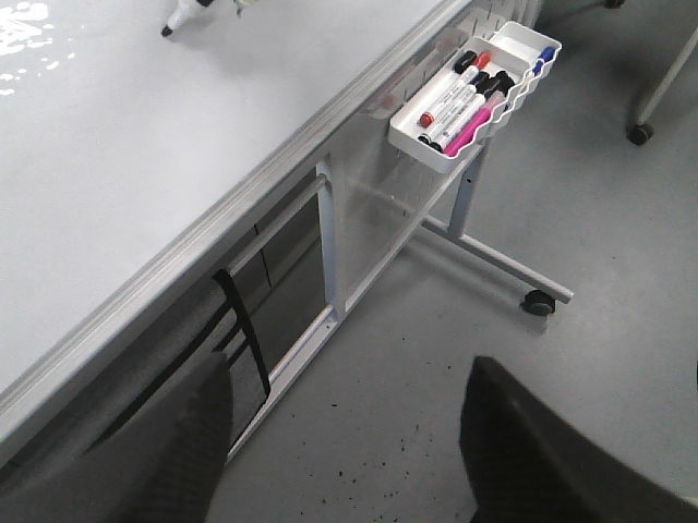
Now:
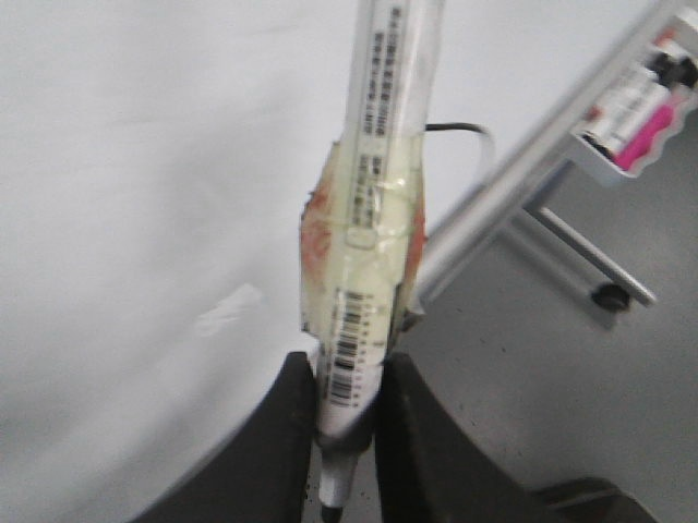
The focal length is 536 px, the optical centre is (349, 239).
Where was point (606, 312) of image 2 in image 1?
[538, 318]
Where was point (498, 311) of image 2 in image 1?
[440, 332]
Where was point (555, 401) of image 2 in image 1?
hidden
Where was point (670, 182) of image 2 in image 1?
[575, 199]
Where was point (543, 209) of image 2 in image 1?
[463, 237]
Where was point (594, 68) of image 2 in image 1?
[370, 66]
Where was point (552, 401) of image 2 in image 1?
hidden
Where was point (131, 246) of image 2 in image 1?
out of view
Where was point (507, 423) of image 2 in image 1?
hidden
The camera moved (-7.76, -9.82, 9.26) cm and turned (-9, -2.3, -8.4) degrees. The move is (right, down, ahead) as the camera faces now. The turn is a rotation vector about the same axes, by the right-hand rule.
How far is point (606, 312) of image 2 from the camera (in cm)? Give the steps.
In image 1: (538, 318)
Lens distortion: small
With the camera's turn undone = (538, 318) rotated by (9, 2.3, 8.4) degrees = (552, 262)
Disparity in x = 552 - 606 = -54 px
Pixels from centre = 552 - 349 = 203 px
Depth = (focal length × move right - pixels from centre × move ahead) / disparity = (536 × (-7.76) - 203 × 9.26) / (-54) = (-4159.36 - 1879.78) / (-54) = -6039.14 / (-54) = 111.8 cm
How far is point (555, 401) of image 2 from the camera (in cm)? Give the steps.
In image 1: hidden, so can't triangulate
Depth by eye ≈ 104.6 cm
